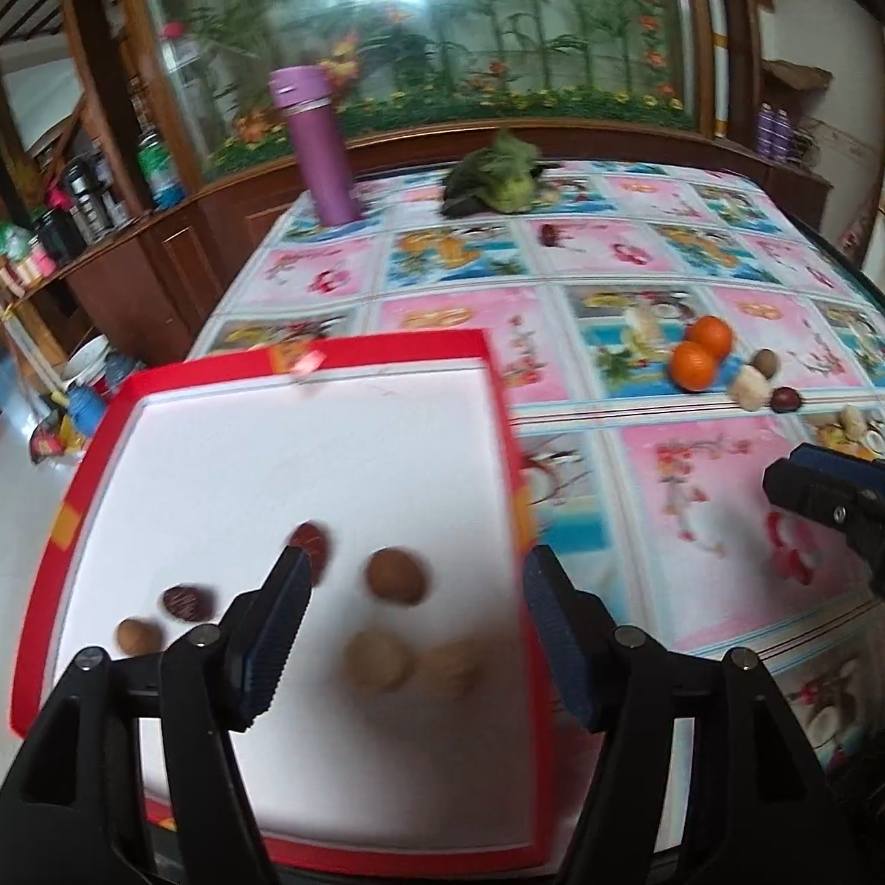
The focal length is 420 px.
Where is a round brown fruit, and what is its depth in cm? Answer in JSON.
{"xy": [394, 572], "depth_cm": 15.6}
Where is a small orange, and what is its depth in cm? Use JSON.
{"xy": [693, 367], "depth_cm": 20.4}
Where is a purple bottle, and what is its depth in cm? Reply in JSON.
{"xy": [334, 186], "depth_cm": 43.1}
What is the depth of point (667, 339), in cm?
25.1
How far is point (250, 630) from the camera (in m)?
0.078
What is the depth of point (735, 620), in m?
0.135
